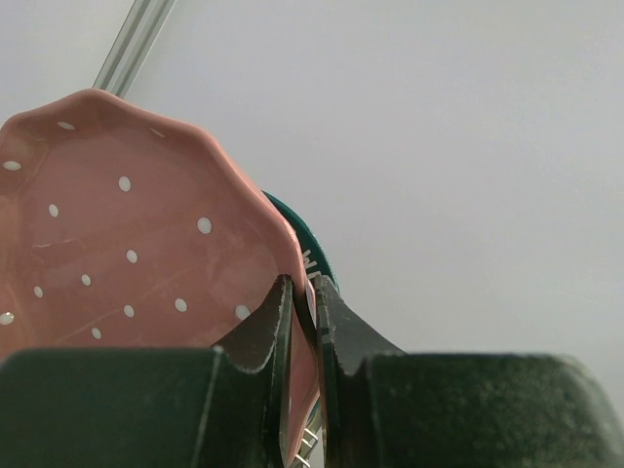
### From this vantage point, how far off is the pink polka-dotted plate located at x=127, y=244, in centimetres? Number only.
18.6

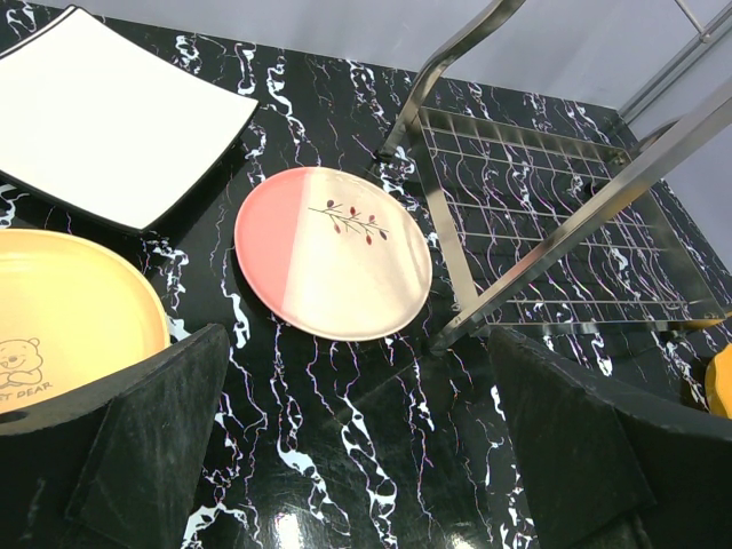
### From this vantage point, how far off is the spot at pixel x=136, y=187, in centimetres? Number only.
38.8

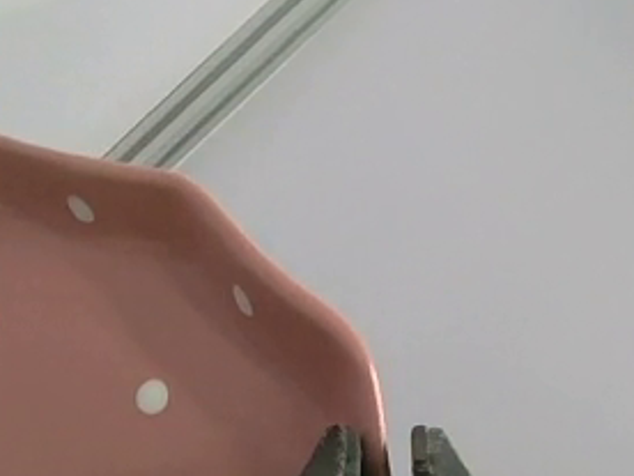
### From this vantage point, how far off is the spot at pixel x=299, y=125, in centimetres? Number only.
71.9

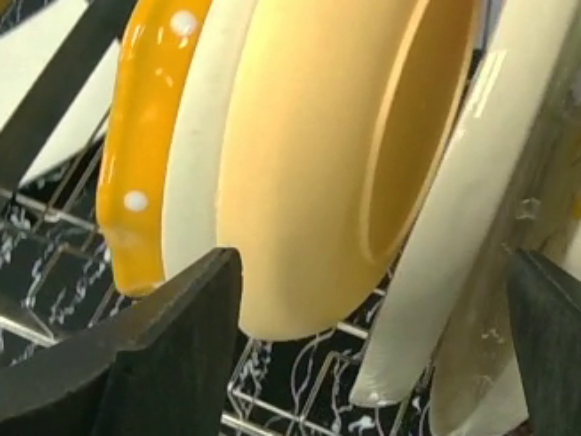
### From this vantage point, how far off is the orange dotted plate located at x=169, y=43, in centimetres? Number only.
19.0

